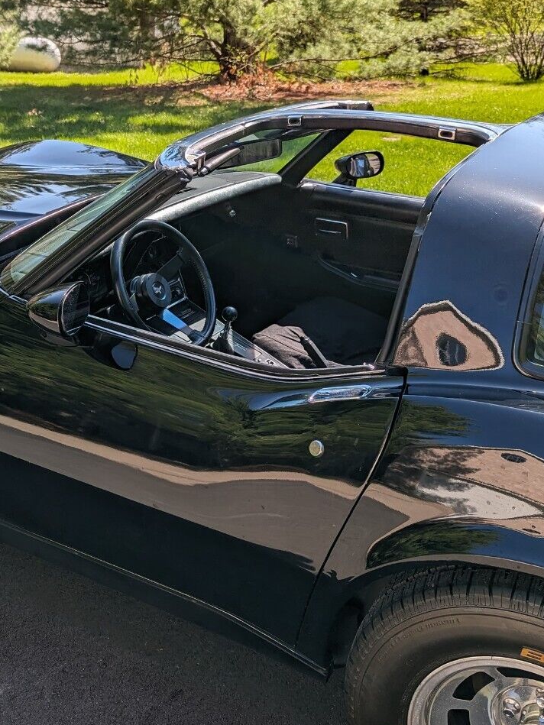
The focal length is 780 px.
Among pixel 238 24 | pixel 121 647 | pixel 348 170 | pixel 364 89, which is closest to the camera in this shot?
pixel 121 647

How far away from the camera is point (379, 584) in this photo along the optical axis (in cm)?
165

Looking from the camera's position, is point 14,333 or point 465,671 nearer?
point 465,671

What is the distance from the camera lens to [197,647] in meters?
2.39

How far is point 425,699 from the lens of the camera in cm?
162

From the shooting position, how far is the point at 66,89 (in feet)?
47.7

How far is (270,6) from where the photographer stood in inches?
431

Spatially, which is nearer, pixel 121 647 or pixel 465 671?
pixel 465 671

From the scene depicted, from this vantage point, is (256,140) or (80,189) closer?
(256,140)

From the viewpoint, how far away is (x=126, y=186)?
2.13 meters

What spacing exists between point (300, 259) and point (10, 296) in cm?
119

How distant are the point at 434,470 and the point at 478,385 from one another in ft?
0.62

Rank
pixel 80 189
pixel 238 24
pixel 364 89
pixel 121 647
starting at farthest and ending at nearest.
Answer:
pixel 364 89, pixel 238 24, pixel 80 189, pixel 121 647

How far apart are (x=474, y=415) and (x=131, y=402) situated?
2.76 feet

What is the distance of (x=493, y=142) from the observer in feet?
6.39

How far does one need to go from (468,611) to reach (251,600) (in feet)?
1.88

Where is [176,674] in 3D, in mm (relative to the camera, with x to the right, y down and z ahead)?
(-272, 885, 2293)

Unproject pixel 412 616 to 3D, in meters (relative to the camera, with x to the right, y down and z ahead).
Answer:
(0.27, 0.49, 1.53)

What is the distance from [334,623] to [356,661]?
0.11 metres

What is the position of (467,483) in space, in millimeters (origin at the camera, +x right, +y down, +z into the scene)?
(369, 227, 1477)

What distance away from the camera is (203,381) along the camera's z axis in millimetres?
1846

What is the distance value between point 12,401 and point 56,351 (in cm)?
19

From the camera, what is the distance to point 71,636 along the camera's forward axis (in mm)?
2420
